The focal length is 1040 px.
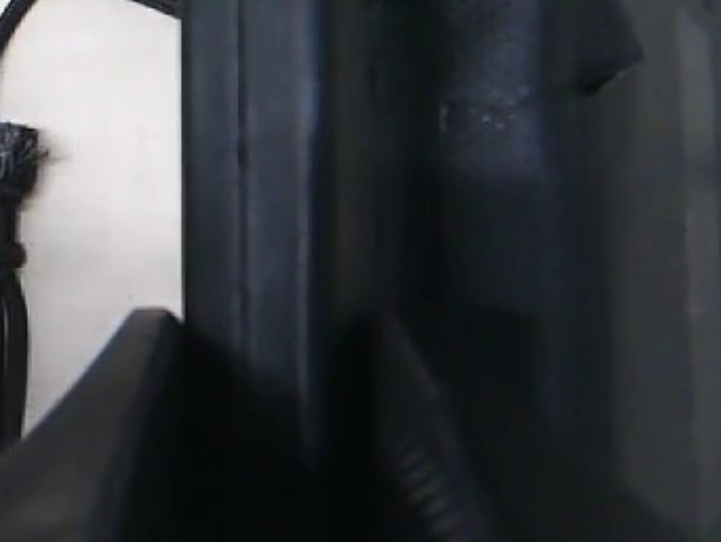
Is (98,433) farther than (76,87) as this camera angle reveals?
No

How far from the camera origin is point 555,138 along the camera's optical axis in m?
0.130

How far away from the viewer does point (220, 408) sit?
0.348 feet

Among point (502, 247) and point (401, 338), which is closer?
point (401, 338)

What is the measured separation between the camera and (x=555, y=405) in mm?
134

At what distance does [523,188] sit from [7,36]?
1.038 ft

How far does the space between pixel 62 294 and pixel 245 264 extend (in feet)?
0.988

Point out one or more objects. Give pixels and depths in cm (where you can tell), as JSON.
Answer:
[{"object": "case", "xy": [456, 100], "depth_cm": 13.1}, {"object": "cord", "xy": [1, 292]}]

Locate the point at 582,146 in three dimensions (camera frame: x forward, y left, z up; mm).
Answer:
(132, -27, 16)

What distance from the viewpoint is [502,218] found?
0.132 metres

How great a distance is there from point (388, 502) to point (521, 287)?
37 millimetres

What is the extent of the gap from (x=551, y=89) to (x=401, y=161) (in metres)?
0.021

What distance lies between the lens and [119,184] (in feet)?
1.233

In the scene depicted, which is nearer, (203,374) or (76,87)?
(203,374)

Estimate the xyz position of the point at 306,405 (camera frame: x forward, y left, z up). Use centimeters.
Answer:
(10.3, 0.5, -1.3)

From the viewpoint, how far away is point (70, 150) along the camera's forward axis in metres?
0.384

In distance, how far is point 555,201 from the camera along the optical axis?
0.131m

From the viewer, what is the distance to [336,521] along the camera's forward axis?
10.5 cm
